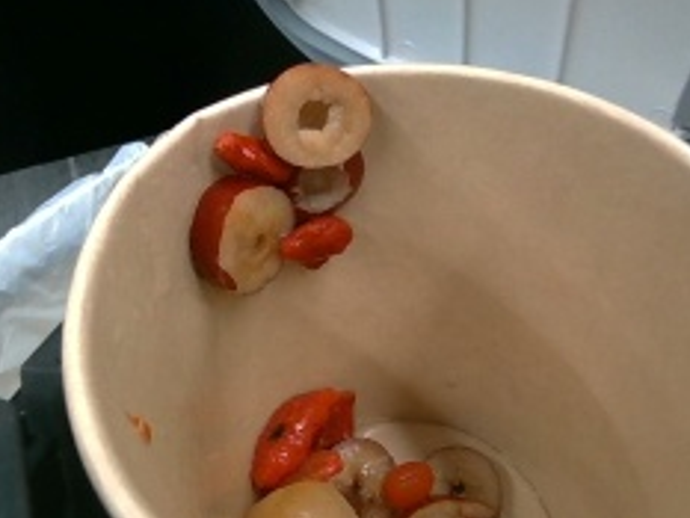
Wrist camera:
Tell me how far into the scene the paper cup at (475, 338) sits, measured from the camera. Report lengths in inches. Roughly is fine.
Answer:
It's about 6 inches away.
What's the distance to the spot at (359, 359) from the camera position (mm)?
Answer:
155 millimeters.
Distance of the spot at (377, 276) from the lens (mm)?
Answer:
The depth is 139 millimeters.
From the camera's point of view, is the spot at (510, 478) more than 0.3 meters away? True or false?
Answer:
False.
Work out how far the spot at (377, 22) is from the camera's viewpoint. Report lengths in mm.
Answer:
That's 224 millimeters.
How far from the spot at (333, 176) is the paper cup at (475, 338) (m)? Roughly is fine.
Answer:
~0.06 meters
